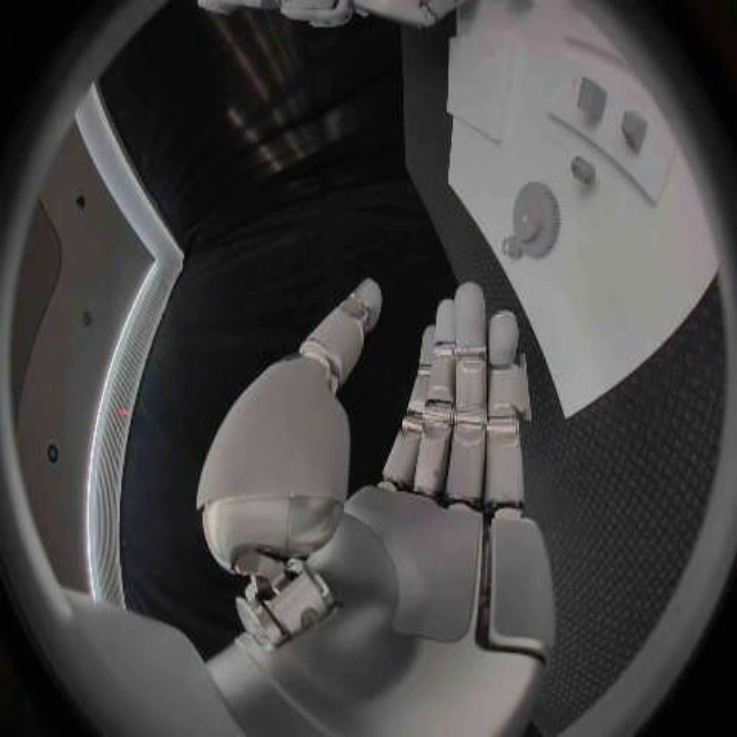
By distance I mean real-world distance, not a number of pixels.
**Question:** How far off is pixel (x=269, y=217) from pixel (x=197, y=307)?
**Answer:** around 0.763 m

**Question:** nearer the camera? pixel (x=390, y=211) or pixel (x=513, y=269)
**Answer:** pixel (x=513, y=269)

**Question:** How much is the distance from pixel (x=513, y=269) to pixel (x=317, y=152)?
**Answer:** around 1.597 m

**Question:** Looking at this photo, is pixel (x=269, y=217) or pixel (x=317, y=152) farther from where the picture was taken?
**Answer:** pixel (x=269, y=217)

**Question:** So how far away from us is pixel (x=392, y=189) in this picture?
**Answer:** around 1.240 m

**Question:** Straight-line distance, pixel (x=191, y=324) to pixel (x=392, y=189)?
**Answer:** around 1.563 m

